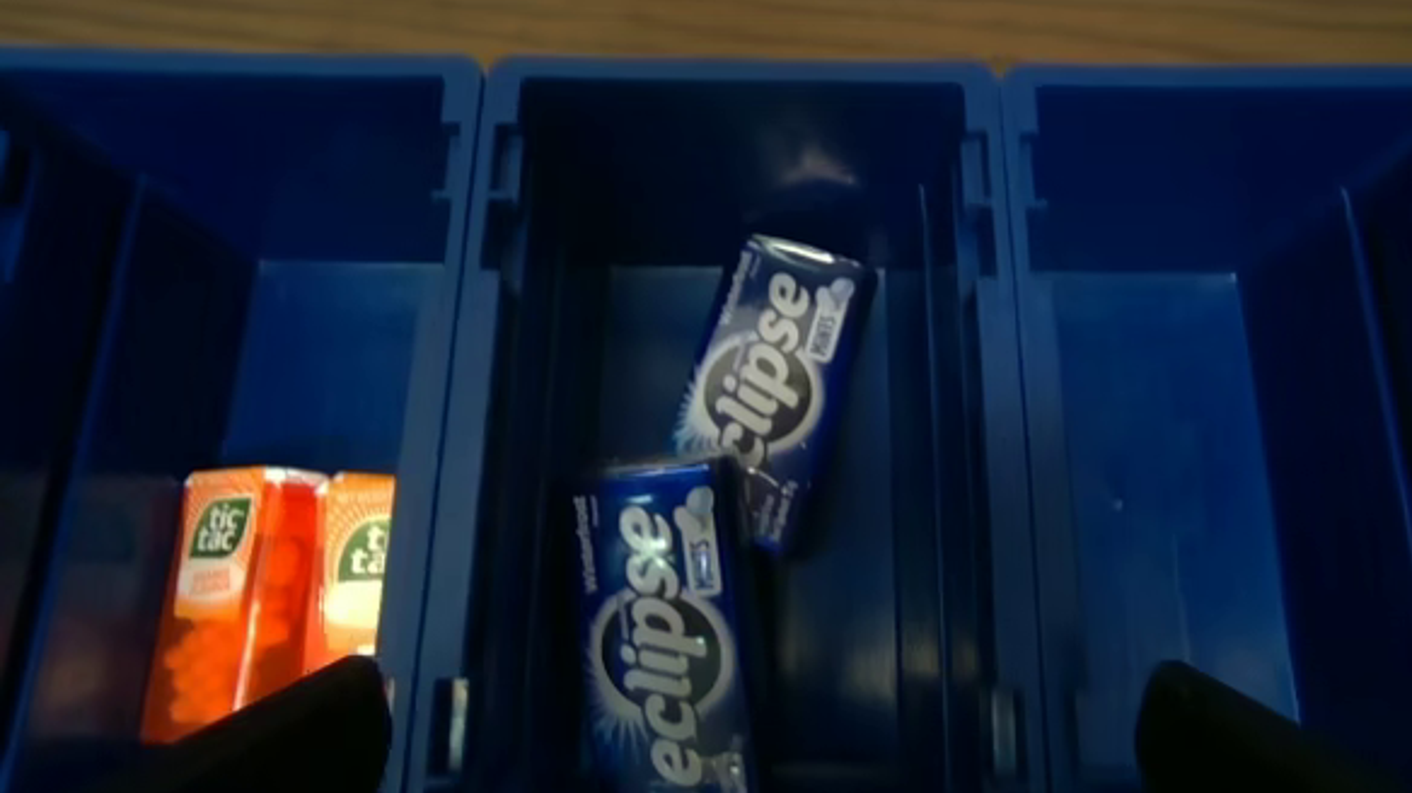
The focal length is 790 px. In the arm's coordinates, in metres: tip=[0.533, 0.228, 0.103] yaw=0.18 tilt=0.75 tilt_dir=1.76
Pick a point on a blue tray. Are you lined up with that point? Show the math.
Blue tray: at (1190, 460)
Going straight down, the gripper lands at: (772, 643)
Offset right in the image ≈ 0.112 m
Offset up in the image ≈ 0.050 m
Image right, in the arm's axes = (cos(yaw), sin(yaw)) = (cos(0.18), sin(0.18)) = (0.984, 0.179)
Image up, in the arm's axes = (-sin(yaw), cos(yaw)) = (-0.179, 0.984)
Move = offset right · image right + offset up · image up = 0.112 · (0.984, 0.179) + 0.050 · (-0.179, 0.984) = (0.101, 0.069) m
Target = tip + move = (0.533, 0.228) + (0.101, 0.069) = (0.634, 0.297) m
Distance to move = √(0.101² + 0.069²) = 0.122 m
Lined up (within 0.02 m)? 0.122 ≥ 0.02, so no
